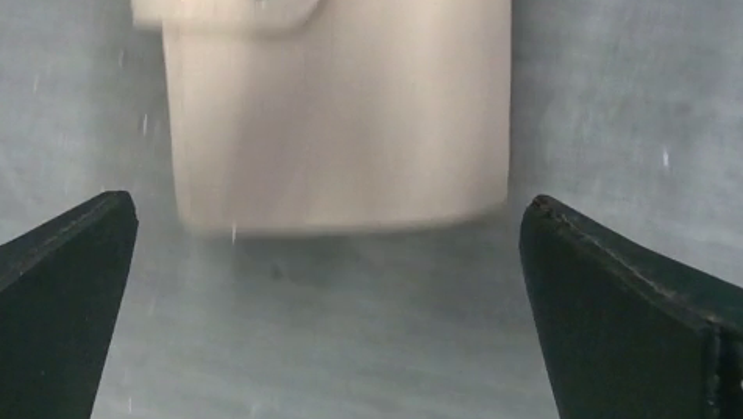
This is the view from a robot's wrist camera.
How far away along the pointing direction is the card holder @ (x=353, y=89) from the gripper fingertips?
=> Looks like 0.4 in.
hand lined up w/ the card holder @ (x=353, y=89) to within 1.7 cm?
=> nope
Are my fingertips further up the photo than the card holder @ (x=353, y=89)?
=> Nope.
